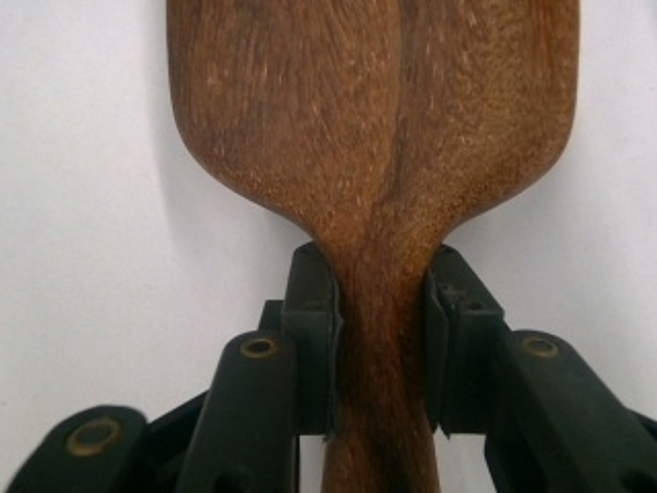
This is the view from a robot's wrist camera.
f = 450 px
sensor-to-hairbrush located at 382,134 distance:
0.069 metres.
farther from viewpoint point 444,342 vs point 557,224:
Point 557,224.
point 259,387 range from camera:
0.058 metres.
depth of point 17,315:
0.117 metres.
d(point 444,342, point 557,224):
0.066 metres.
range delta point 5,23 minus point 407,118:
0.057 metres.
